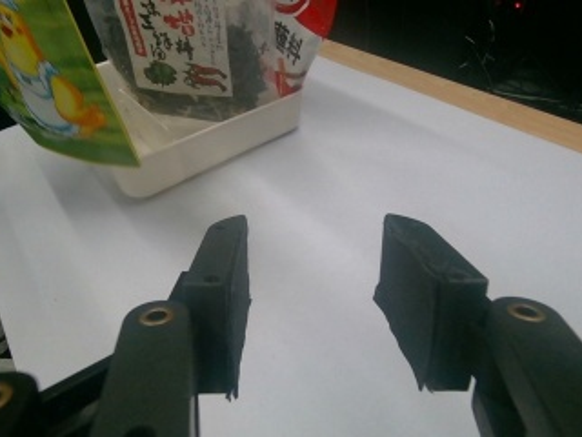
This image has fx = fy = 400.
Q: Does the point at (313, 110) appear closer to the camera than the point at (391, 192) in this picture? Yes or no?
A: no
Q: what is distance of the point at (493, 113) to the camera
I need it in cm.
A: 50.0 cm
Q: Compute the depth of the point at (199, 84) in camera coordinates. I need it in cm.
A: 39.0 cm
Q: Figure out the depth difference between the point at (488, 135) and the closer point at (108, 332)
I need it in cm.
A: 15.4 cm
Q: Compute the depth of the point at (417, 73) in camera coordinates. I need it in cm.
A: 59.9 cm
